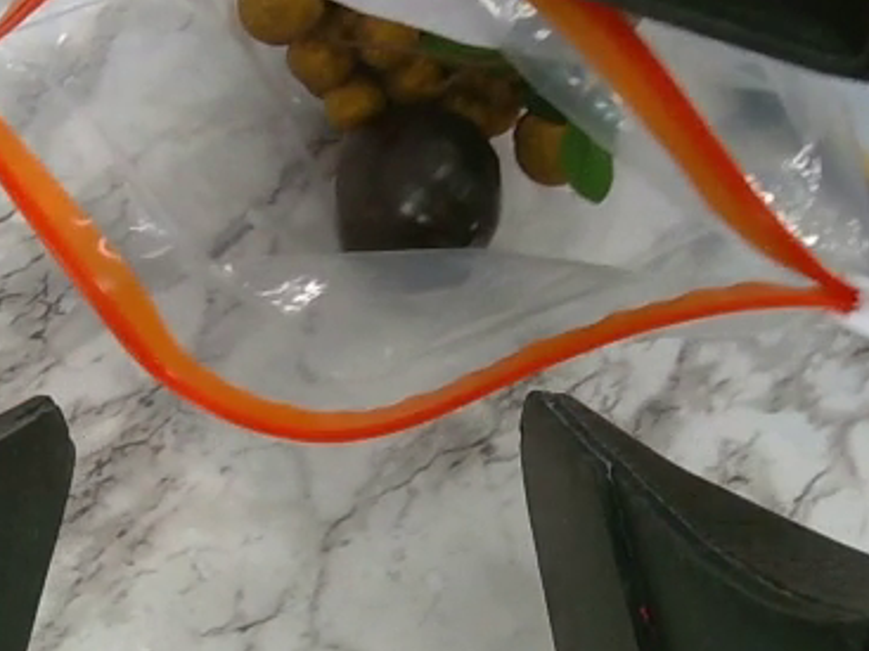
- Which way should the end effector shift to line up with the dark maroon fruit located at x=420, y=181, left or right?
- Right.
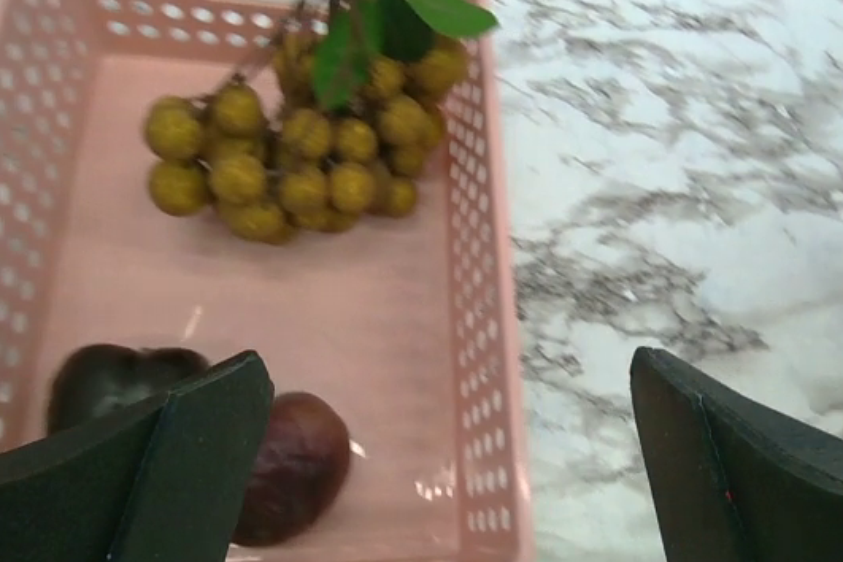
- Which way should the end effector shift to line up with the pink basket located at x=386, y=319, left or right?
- Left.
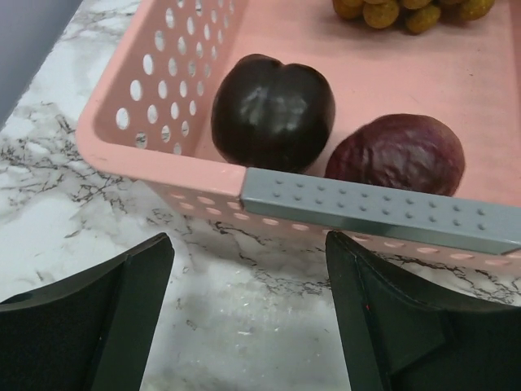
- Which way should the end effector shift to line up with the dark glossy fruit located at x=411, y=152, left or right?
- Right.
